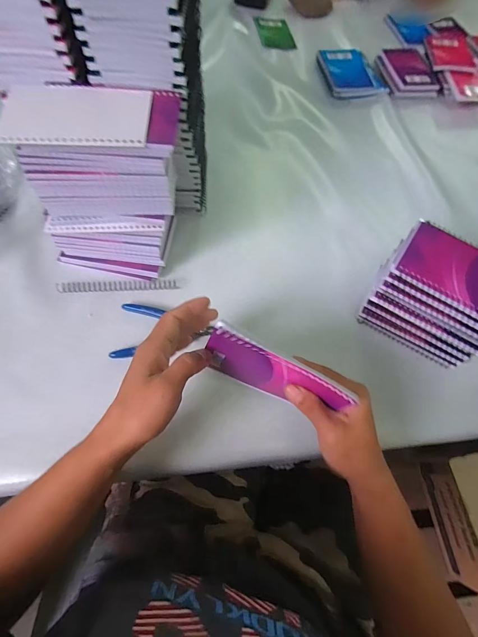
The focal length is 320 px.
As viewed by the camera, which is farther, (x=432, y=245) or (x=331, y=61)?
(x=331, y=61)

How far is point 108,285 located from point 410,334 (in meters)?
0.383

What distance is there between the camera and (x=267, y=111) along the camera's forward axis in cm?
59.0

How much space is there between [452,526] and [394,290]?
0.816 m

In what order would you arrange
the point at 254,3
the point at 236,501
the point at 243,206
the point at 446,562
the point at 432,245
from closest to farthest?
1. the point at 432,245
2. the point at 236,501
3. the point at 243,206
4. the point at 254,3
5. the point at 446,562

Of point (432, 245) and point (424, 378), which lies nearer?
point (432, 245)

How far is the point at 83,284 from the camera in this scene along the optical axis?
40.6 centimetres

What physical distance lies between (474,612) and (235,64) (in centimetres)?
137.8

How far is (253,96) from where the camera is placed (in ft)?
1.985

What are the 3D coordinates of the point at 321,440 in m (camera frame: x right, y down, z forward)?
(0.072, 0.106, 0.274)

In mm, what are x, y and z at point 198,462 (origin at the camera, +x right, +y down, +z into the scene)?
(-44, 156, 342)

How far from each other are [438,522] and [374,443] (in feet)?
2.731

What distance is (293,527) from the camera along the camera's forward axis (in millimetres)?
414

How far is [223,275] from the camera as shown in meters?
0.442

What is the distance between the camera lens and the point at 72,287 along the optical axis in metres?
0.404

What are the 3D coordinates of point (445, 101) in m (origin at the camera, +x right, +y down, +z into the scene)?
(0.406, -0.426, 0.621)

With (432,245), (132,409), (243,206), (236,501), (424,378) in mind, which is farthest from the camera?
(243,206)

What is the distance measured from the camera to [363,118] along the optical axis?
23.33 inches

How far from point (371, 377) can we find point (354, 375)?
1.9 cm

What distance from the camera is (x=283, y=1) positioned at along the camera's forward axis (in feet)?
2.424

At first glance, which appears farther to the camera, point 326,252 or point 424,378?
point 326,252

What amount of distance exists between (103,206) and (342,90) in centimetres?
53.6

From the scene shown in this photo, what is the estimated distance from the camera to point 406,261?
0.335 meters
